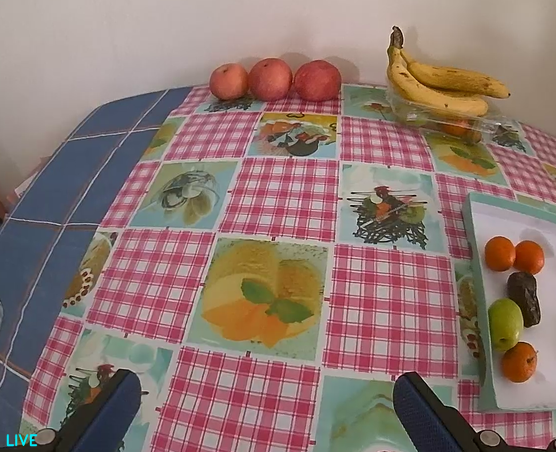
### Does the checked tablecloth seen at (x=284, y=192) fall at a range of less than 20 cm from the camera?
nope

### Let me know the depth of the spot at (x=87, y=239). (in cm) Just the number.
33.7

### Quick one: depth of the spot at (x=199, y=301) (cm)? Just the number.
26.9

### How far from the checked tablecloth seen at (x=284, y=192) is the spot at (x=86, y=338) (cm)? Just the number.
26.8

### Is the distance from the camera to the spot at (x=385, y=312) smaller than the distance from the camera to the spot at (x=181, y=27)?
yep

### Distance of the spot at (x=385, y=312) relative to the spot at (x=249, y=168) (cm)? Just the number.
23.6

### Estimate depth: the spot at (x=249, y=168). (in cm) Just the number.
37.9

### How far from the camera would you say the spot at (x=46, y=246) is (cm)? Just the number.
34.3

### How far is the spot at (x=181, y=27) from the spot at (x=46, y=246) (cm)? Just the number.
46.8

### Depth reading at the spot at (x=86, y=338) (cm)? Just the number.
25.0

